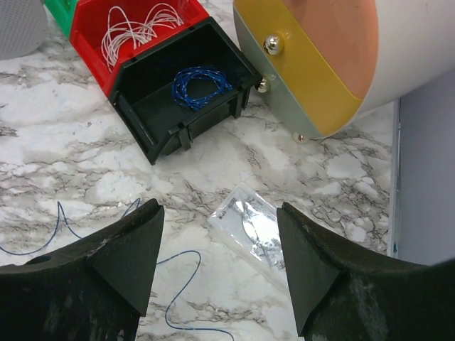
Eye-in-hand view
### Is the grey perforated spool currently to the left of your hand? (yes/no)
yes

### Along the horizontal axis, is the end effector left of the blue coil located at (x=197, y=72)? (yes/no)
no

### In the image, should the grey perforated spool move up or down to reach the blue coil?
down

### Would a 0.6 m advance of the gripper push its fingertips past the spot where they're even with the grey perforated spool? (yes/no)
yes

